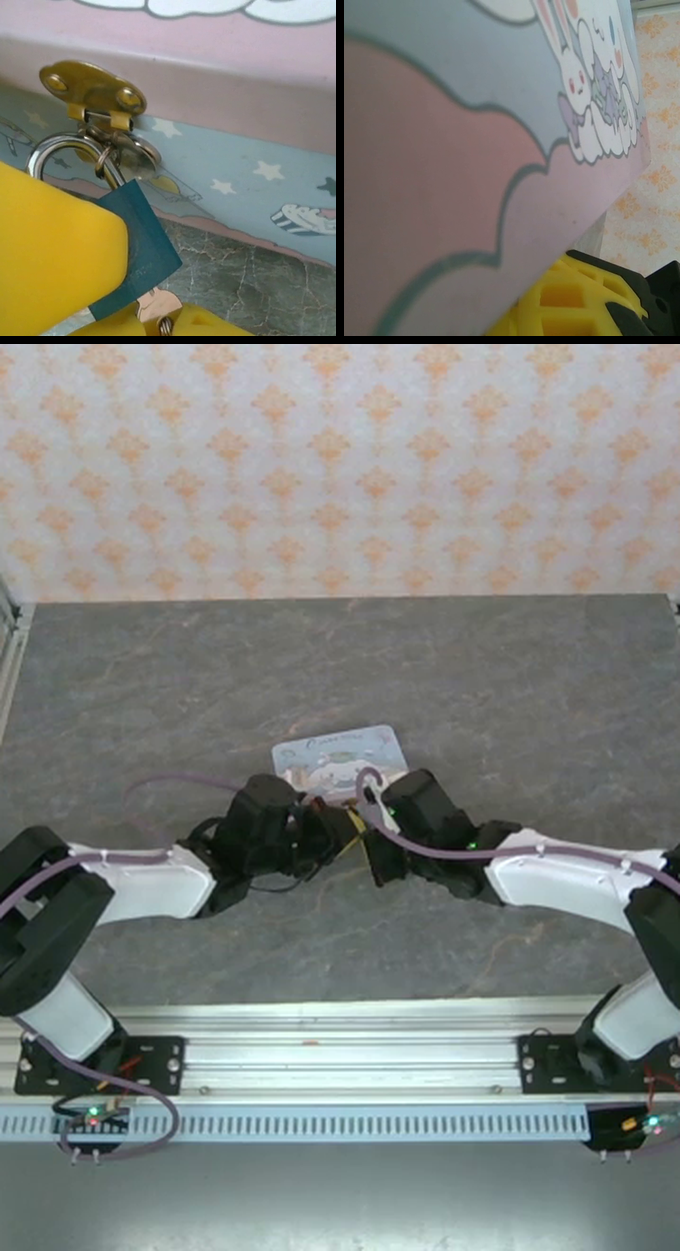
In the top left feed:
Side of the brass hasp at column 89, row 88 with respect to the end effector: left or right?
left
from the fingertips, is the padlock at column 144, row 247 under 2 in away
Yes.
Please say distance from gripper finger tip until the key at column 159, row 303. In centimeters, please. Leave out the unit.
0.7
